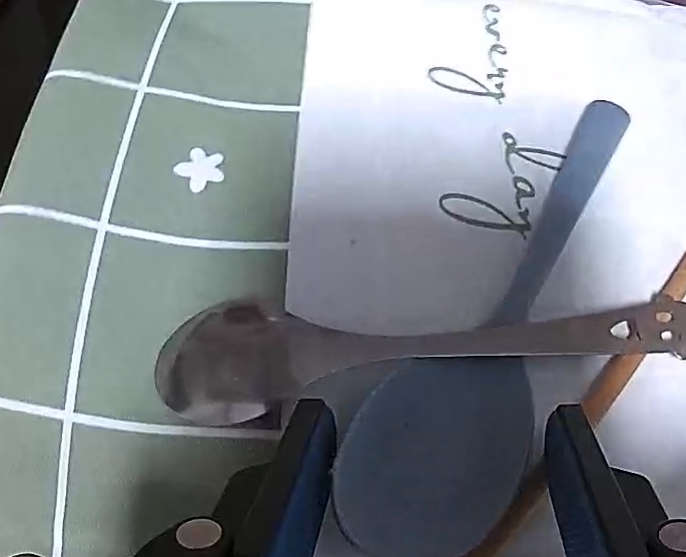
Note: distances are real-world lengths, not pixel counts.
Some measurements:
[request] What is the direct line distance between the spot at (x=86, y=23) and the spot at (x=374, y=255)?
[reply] Estimated: 12.5 cm.
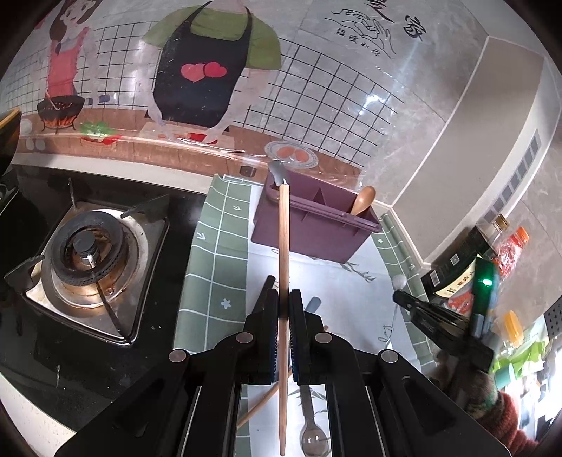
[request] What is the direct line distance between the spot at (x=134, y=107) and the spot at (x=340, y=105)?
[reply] Estimated: 41.6 cm.
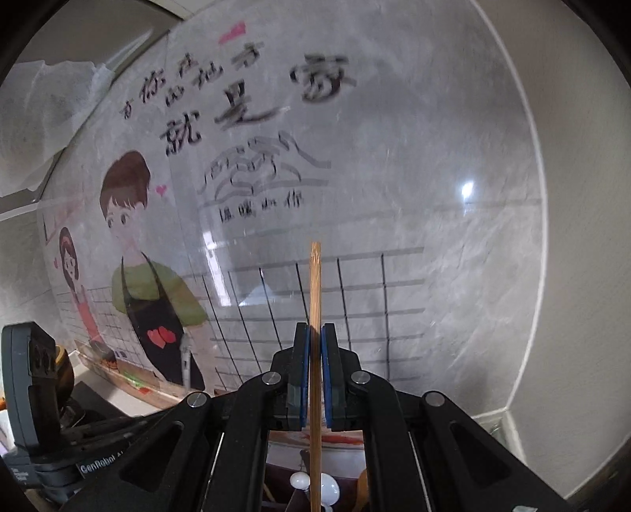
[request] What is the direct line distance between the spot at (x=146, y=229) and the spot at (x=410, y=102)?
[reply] Estimated: 35.0 cm.
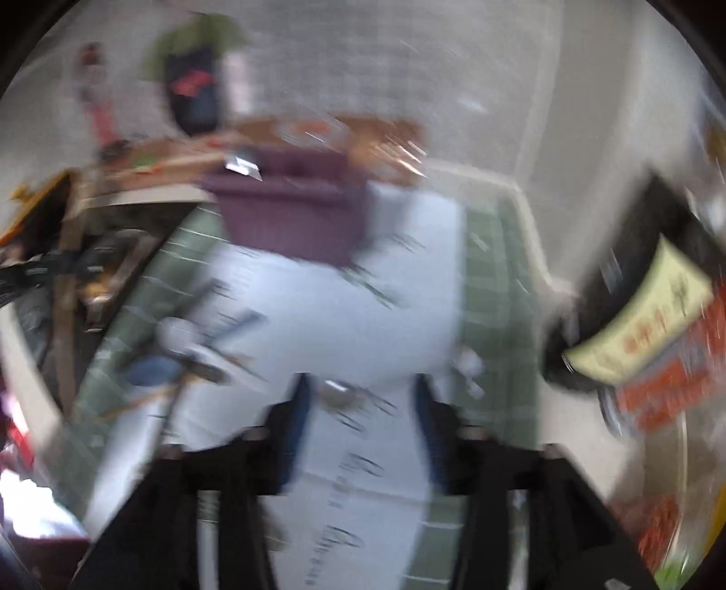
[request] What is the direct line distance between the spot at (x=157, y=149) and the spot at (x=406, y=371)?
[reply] Estimated: 65.6 cm.
